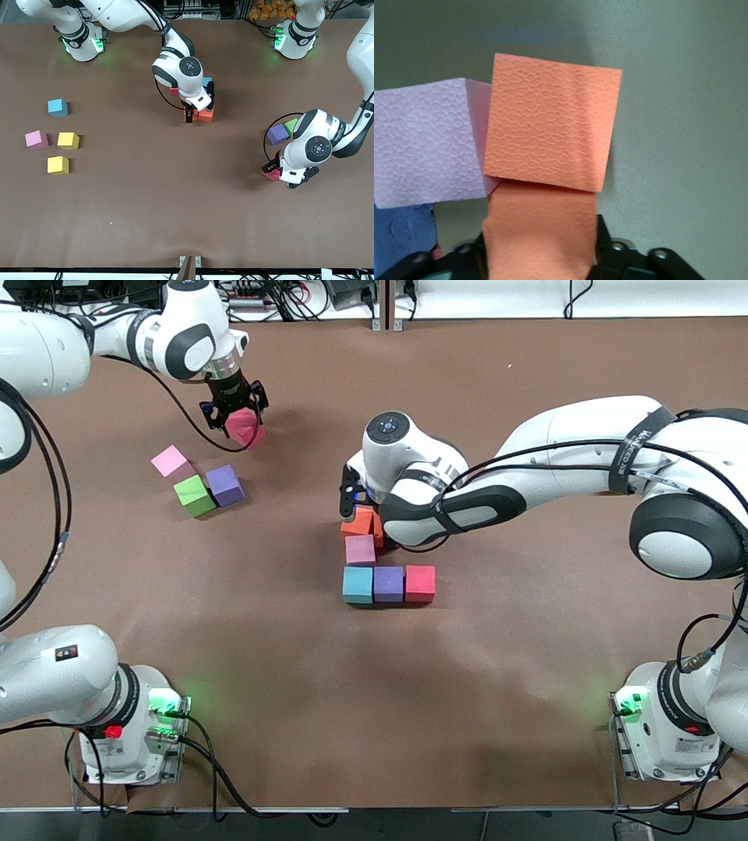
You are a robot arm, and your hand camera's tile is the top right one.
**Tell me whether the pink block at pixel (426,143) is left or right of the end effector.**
To bring the tool in line with the pink block at pixel (426,143), nudge it left.

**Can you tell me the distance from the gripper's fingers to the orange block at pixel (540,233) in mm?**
The distance separating the orange block at pixel (540,233) from the fingertips is 52 millimetres.

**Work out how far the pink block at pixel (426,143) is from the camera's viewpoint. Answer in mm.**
As far as I can tell, the pink block at pixel (426,143) is 107 millimetres from the camera.

